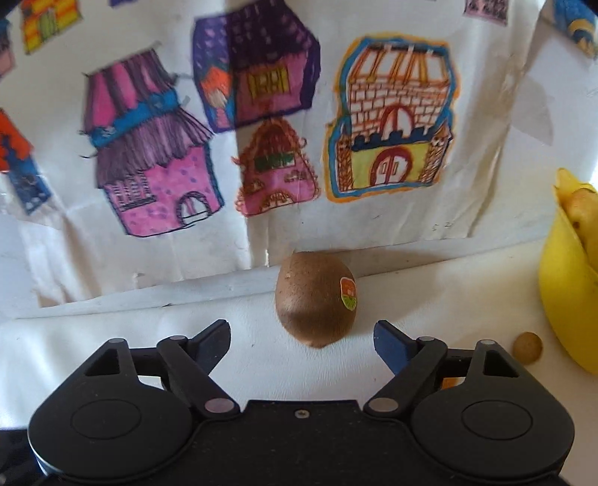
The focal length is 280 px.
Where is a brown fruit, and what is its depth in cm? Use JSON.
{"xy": [316, 292], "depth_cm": 17.3}
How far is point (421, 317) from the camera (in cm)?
20.5
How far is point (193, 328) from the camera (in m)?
0.203
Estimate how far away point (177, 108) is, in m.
0.114
